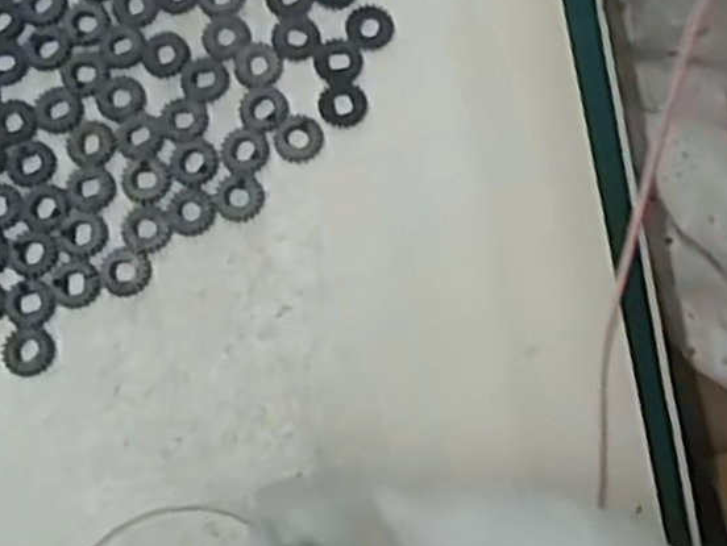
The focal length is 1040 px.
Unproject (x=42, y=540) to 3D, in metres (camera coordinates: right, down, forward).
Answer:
(-0.064, 0.054, 0.214)

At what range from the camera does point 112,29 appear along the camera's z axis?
23.7 cm

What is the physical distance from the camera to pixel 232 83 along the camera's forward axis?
231 millimetres

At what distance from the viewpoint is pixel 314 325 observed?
22.0 centimetres

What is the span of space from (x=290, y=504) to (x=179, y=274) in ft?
0.21

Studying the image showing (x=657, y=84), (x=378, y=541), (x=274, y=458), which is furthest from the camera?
(x=657, y=84)

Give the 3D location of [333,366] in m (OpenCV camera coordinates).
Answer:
(-0.006, 0.019, 0.218)

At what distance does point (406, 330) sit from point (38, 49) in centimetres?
10.5

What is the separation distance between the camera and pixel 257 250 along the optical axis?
0.22 metres

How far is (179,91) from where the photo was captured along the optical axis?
0.763 feet

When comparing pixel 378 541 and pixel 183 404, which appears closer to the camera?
pixel 378 541

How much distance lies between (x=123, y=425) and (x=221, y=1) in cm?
9.6

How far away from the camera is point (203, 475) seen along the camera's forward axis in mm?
216

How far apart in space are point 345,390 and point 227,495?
0.105 feet

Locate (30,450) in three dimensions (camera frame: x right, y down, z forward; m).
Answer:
(-0.068, 0.036, 0.219)

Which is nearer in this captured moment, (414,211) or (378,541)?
(378,541)

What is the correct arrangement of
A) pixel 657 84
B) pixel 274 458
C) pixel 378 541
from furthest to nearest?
pixel 657 84, pixel 274 458, pixel 378 541

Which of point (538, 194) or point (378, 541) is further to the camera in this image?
point (538, 194)

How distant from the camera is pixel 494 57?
0.23m

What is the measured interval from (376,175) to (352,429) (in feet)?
0.18

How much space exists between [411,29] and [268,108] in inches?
1.44

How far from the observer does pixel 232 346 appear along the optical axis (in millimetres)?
221

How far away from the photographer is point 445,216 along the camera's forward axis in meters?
0.22
